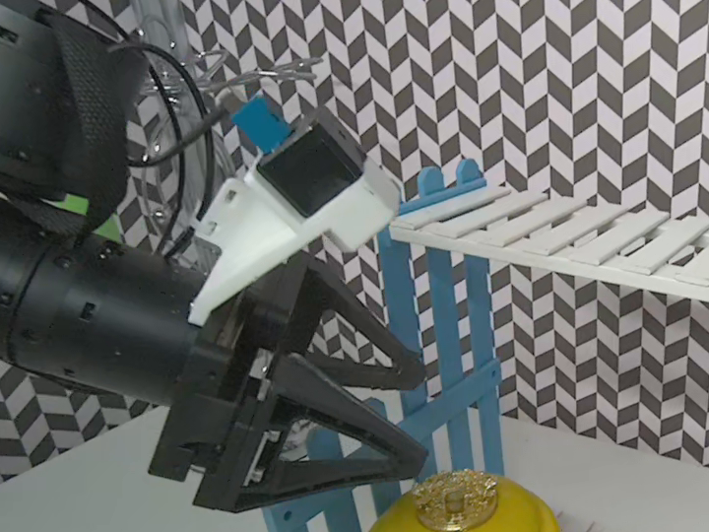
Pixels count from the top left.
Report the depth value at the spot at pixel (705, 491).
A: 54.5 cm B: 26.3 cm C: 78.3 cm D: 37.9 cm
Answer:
A
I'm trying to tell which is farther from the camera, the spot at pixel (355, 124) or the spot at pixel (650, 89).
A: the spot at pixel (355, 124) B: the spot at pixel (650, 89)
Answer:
A
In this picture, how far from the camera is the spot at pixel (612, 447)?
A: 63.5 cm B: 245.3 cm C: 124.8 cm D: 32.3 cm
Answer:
A
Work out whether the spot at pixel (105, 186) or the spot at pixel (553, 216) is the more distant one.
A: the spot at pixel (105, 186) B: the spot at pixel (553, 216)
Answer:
B
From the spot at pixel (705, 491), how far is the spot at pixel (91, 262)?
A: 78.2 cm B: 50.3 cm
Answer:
B
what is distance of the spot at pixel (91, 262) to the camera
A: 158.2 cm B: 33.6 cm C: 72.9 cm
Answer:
B
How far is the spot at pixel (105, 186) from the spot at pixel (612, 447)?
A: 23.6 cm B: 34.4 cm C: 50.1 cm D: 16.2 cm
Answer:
C
